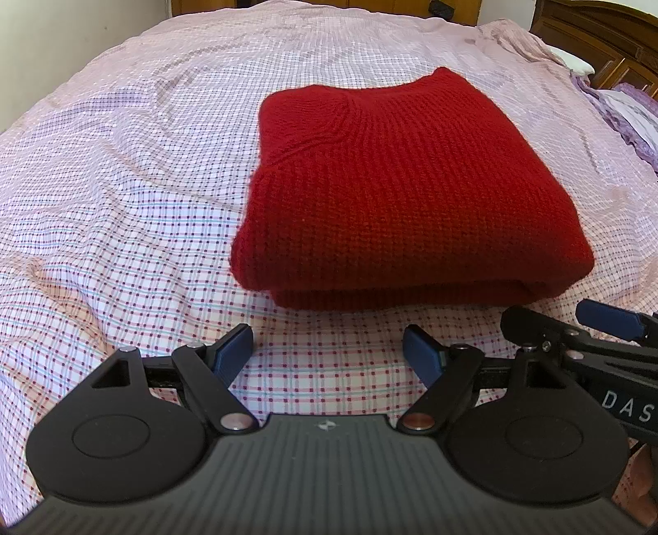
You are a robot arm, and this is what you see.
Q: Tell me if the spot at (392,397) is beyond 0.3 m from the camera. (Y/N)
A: N.
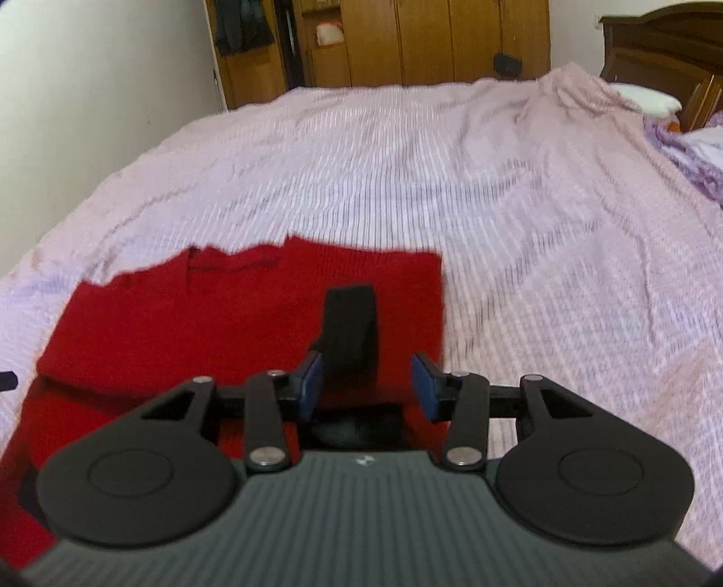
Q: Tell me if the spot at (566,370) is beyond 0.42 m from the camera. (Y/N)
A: N.
